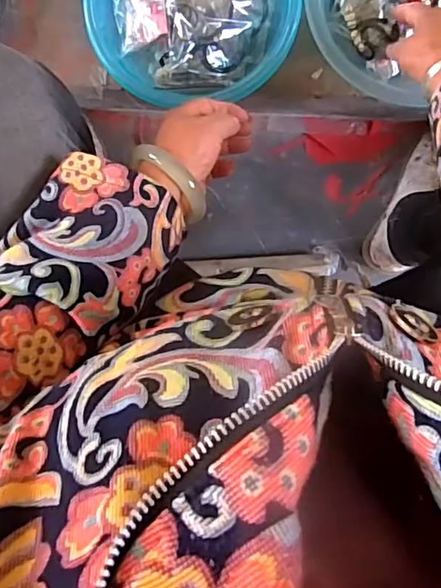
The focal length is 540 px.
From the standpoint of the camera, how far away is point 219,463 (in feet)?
0.530

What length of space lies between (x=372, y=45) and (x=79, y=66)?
340 mm

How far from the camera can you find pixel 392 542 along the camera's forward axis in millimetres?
189

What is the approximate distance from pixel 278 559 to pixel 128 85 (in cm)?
50.1

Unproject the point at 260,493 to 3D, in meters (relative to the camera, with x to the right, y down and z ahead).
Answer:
(0.010, 0.052, 0.157)

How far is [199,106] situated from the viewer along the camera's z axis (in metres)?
0.451

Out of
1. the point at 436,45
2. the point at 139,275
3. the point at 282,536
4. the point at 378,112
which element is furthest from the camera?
the point at 378,112

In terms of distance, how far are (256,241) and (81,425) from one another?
2.072ft

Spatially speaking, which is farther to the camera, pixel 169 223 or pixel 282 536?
pixel 169 223

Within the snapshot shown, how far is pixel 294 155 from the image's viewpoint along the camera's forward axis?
80.8 cm

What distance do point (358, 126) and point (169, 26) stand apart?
37.1cm

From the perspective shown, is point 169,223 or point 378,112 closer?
point 169,223

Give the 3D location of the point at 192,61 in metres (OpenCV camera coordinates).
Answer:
(-0.031, -0.256, 0.553)

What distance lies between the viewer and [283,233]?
0.839 meters

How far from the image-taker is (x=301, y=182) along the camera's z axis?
821 mm

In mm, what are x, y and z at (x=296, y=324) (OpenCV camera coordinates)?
(32, 11, 238)

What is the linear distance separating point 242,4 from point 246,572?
558 millimetres

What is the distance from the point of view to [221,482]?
15.9cm

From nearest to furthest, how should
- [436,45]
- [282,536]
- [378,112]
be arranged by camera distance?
[282,536] < [436,45] < [378,112]

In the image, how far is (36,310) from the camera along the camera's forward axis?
0.337 metres

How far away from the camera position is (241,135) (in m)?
0.478

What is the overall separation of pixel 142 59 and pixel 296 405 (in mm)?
515
